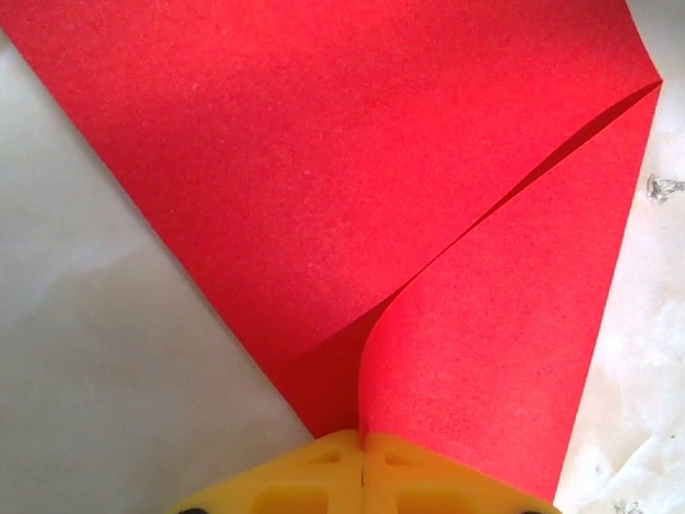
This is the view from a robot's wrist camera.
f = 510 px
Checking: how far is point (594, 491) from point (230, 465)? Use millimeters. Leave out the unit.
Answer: 89
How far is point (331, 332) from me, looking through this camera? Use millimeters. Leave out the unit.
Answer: 87
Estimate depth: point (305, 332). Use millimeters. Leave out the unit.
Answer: 86
